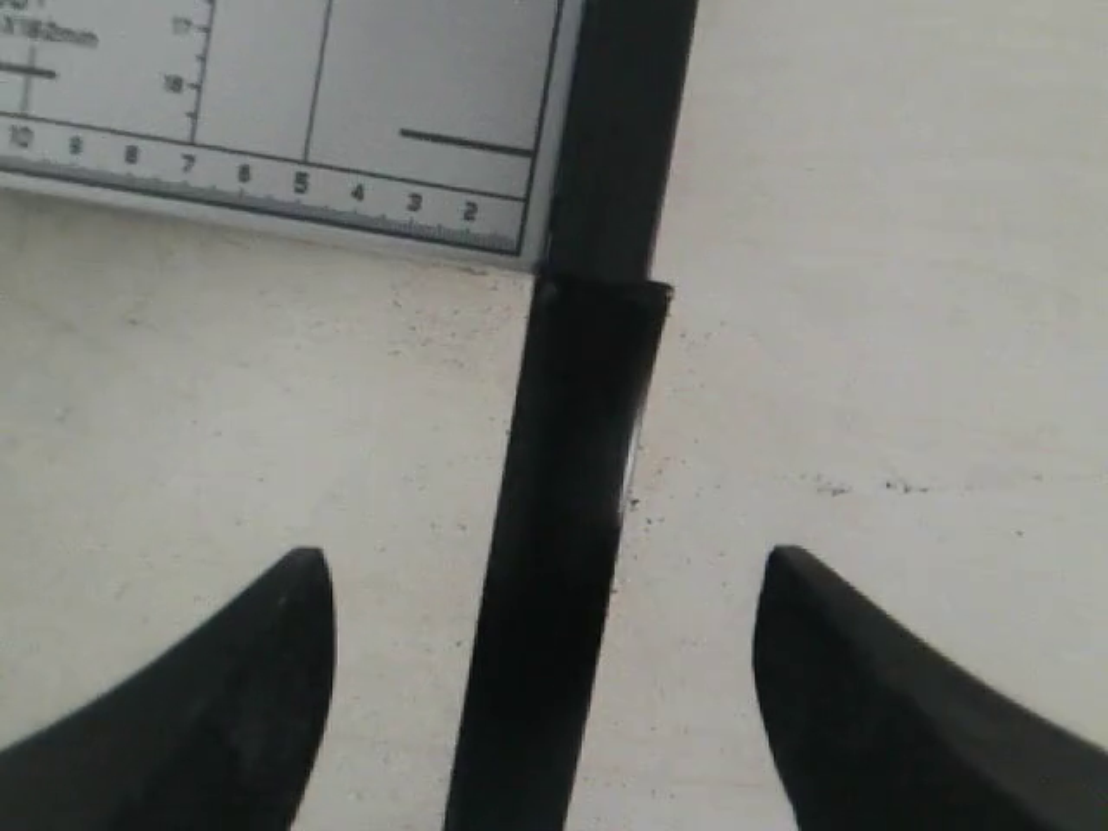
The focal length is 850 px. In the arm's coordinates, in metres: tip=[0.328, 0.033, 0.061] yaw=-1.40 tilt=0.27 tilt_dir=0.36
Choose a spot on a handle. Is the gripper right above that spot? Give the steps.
Handle: at (563, 573)
Spot straight below the gripper: (547, 604)
Gap right in the picture ≈ 0.002 m
Gap up in the picture ≈ 0.011 m
Picture right, in the arm's axes = (cos(yaw), sin(yaw)) = (cos(-1.40), sin(-1.40)) = (0.170, -0.985)
Picture up, in the arm's axes = (-sin(yaw), cos(yaw)) = (0.985, 0.170)
Move = gap right × picture right + gap up × picture up = 0.002 × (0.170, -0.985) + 0.011 × (0.985, 0.170) = (0.011, 0.000) m
Goal = tip + move = (0.328, 0.033) + (0.011, 0.000) = (0.339, 0.033) m
Distance to move = √(0.011² + 0.000²) = 0.011 m
Lined up (within 0.02 m)? 0.011 < 0.02, so yes
